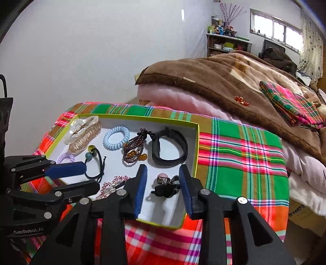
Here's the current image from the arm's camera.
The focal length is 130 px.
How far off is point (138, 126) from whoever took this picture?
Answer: 22.5 cm
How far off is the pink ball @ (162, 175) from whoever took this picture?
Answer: 15.5 cm
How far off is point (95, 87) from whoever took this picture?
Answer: 81.2 cm
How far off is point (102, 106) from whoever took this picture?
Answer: 30.8 cm
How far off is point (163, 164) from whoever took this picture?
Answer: 17.4 cm
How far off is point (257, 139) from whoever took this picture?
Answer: 19.0 cm
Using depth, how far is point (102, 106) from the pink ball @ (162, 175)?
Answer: 25.9 cm
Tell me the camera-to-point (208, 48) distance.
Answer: 162.4 cm
